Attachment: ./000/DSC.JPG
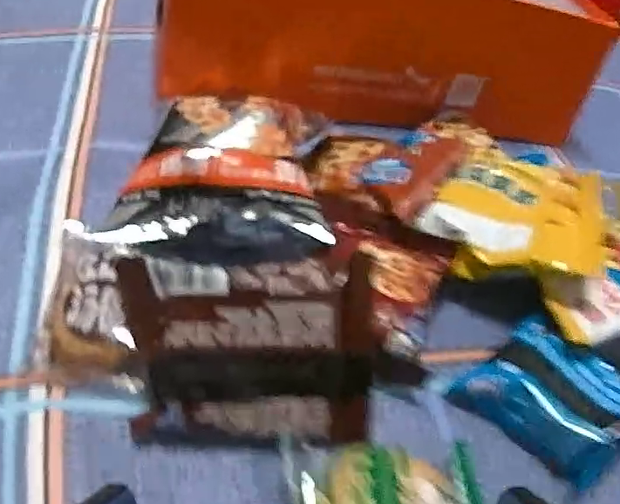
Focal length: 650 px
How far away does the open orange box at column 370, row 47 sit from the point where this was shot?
365 mm.
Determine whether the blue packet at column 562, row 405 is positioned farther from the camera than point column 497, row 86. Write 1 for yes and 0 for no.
0
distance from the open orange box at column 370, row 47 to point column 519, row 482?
251 mm.
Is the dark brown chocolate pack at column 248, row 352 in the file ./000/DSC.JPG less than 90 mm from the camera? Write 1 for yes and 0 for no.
0
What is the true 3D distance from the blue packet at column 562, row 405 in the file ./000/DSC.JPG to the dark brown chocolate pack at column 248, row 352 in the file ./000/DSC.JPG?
122 mm.
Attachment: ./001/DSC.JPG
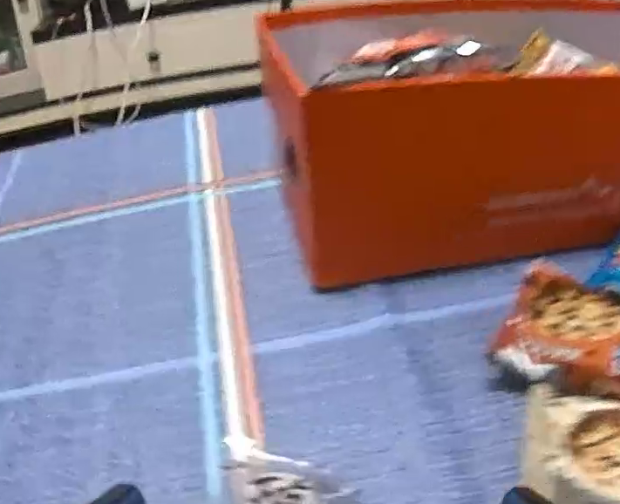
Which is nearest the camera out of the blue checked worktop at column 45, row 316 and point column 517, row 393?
Point column 517, row 393.
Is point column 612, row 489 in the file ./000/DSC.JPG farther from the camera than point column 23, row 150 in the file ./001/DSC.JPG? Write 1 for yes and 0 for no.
0
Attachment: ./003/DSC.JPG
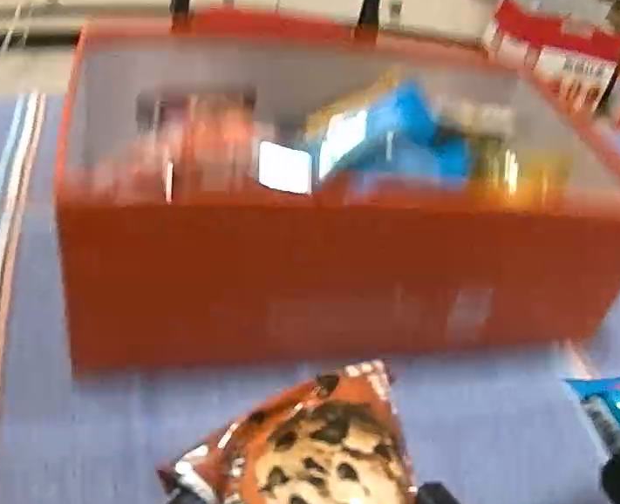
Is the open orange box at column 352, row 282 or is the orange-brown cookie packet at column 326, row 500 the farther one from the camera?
The open orange box.
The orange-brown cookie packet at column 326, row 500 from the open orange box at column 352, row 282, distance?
150 mm.
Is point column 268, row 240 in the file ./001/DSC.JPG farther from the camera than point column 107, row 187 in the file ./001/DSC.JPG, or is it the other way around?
Point column 107, row 187 in the file ./001/DSC.JPG.
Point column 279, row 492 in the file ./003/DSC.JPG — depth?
135 mm.
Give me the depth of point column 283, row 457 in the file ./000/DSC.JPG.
222 mm.
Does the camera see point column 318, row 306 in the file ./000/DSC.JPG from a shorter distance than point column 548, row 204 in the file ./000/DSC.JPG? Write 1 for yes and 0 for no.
1
